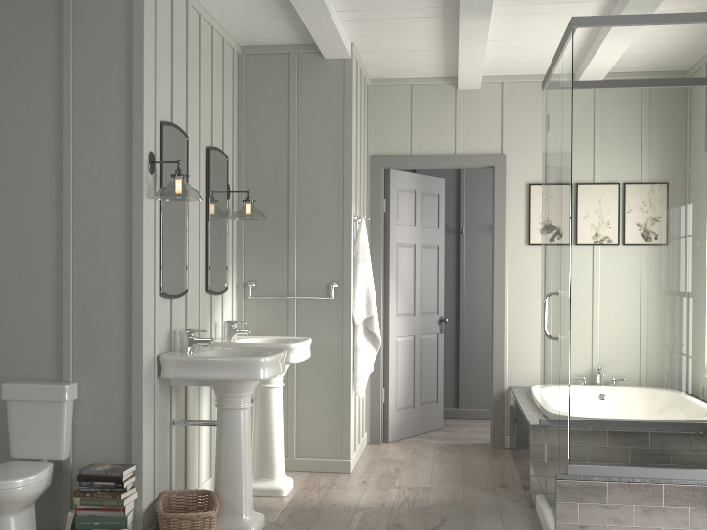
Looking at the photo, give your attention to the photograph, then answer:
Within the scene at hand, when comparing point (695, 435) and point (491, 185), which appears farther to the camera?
point (491, 185)

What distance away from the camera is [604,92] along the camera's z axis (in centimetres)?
362

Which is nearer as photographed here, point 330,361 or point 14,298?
point 14,298

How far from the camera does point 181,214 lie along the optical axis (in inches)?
175

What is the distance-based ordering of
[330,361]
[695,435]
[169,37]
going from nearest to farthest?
[695,435] < [169,37] < [330,361]

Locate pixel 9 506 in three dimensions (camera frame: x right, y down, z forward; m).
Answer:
(-1.42, 1.00, 3.51)

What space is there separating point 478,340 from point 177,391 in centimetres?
394

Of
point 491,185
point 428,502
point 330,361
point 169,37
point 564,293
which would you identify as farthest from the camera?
point 491,185

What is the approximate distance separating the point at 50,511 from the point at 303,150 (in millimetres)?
2758

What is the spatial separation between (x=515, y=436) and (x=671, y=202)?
274 cm

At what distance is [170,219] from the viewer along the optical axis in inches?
168

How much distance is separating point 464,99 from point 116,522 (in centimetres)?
412

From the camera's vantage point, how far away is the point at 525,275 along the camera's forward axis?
648cm

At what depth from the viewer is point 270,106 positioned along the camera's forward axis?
5.67 metres

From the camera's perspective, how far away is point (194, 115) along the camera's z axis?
472 cm

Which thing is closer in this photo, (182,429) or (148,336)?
(148,336)

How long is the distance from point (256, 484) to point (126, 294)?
1629mm

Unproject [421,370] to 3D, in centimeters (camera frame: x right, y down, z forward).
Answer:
(55, 85, 700)

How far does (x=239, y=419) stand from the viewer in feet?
13.9

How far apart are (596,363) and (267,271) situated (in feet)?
8.58

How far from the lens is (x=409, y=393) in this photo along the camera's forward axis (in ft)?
22.5

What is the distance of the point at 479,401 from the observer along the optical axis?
7795mm

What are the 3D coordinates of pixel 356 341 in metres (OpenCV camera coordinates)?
(0.02, 0.51, 5.71)
